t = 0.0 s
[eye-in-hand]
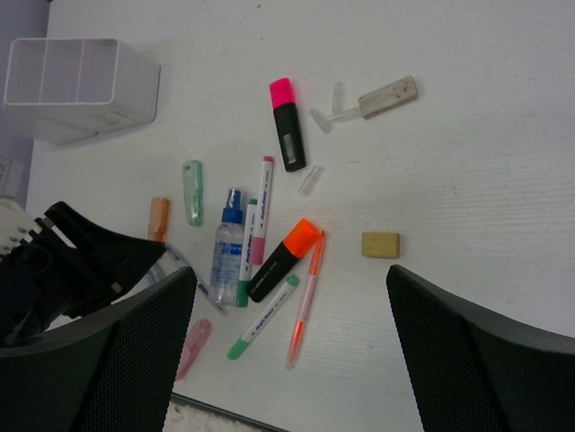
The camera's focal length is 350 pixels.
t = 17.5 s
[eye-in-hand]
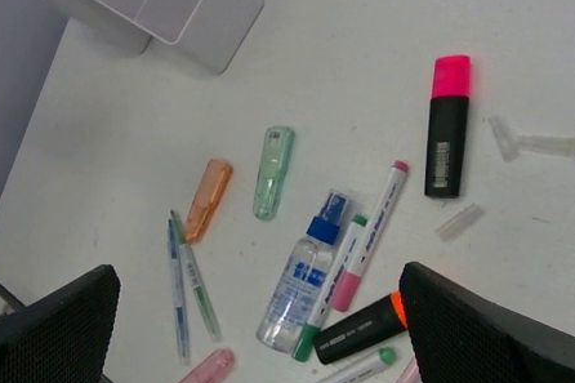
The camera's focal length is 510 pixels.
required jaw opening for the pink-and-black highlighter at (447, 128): 2.6 cm.
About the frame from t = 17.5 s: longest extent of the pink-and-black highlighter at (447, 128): 10.6 cm.
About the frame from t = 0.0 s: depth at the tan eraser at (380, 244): 31.6 cm.
